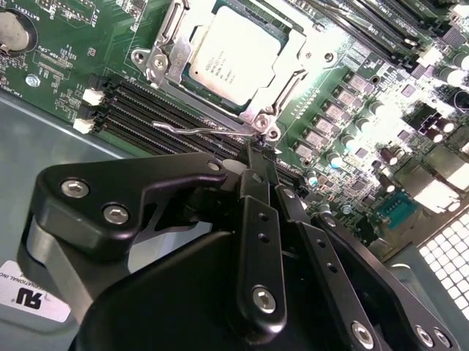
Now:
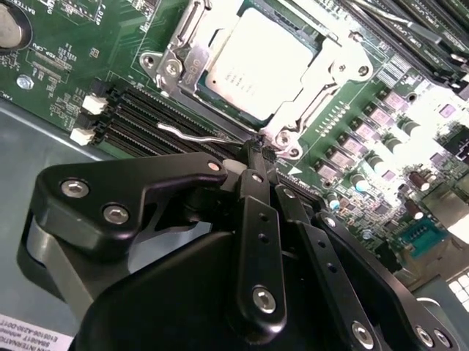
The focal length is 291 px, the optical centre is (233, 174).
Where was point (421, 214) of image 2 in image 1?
[392, 187]
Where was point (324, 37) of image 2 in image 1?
[290, 29]
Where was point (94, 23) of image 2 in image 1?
[90, 25]
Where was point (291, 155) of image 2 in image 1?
[270, 137]
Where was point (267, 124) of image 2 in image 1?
[246, 109]
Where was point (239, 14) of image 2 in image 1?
[214, 12]
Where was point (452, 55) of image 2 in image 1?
[406, 40]
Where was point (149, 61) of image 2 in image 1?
[140, 57]
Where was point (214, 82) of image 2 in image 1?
[196, 73]
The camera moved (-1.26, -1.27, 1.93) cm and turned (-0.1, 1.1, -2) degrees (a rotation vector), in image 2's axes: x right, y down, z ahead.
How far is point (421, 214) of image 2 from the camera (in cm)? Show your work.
Same point in image 1: (392, 187)
Lens distortion: small
With the camera's turn undone = (392, 187) rotated by (0.1, -1.1, 2) degrees = (384, 192)
Parallax in x = 384 - 421 = -37 px
Pixels from centre = 384 - 233 = 151 px
Depth = (focal length · move right - pixels from centre · move ahead) / parallax = (291 · (-1.26) - 151 · 1.93) / (-37) = (-366.66 - 291.43) / (-37) = -658.09 / (-37) = 17.8 cm
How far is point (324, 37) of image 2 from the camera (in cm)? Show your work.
Same point in image 1: (290, 29)
Lens distortion: small
With the camera's turn undone = (290, 29) rotated by (0.1, -1.1, 2) degrees = (289, 31)
Parallax in x = 289 - 324 = -35 px
Pixels from centre = 289 - 233 = 56 px
Depth = (focal length · move right - pixels from centre · move ahead) / parallax = (291 · (-1.26) - 56 · 1.93) / (-35) = (-366.66 - 108.08) / (-35) = -474.74 / (-35) = 13.6 cm
